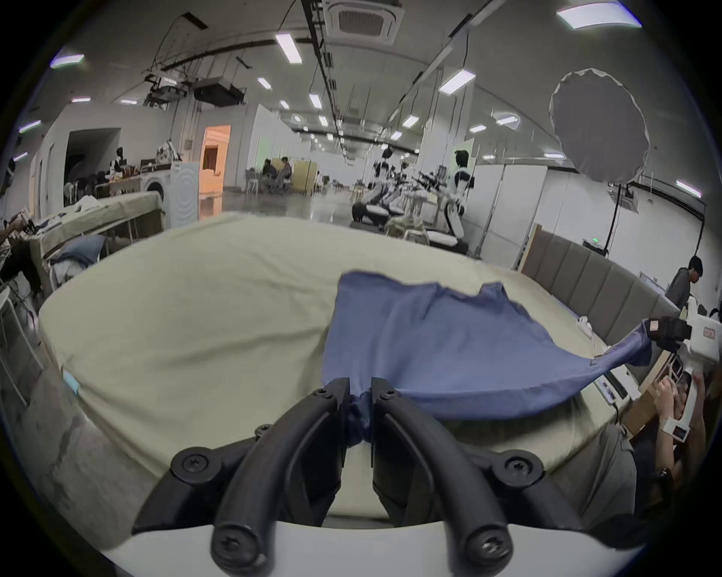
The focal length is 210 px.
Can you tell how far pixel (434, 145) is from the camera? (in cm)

502.6

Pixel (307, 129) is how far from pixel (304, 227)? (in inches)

318.4

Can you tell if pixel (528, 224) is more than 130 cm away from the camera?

Yes.

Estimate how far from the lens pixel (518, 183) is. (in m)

2.390

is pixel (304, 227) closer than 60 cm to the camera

No.

